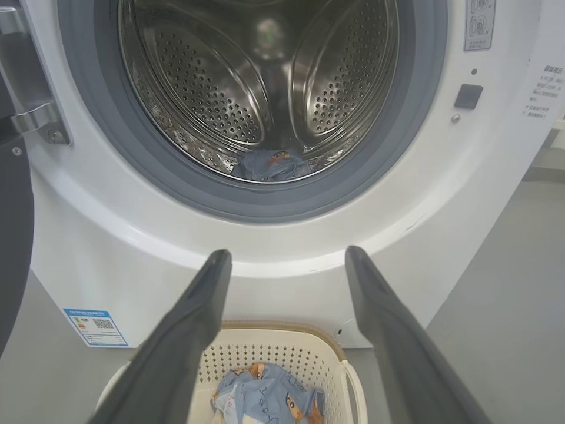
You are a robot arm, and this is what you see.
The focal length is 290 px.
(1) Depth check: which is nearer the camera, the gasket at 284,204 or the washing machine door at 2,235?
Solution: the washing machine door
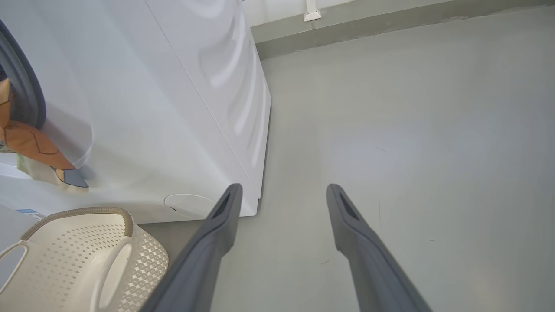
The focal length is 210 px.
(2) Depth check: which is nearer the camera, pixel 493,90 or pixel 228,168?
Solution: pixel 228,168
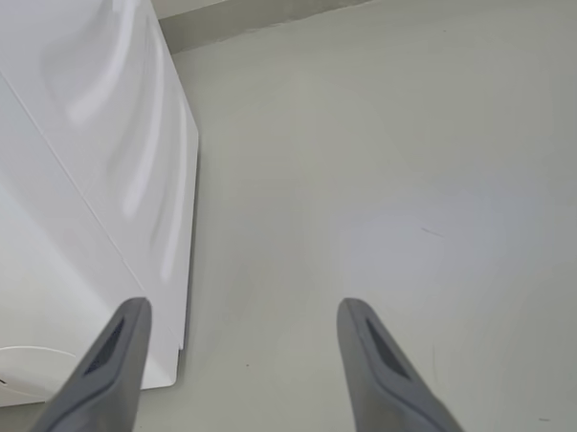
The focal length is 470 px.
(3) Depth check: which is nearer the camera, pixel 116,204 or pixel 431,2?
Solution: pixel 116,204
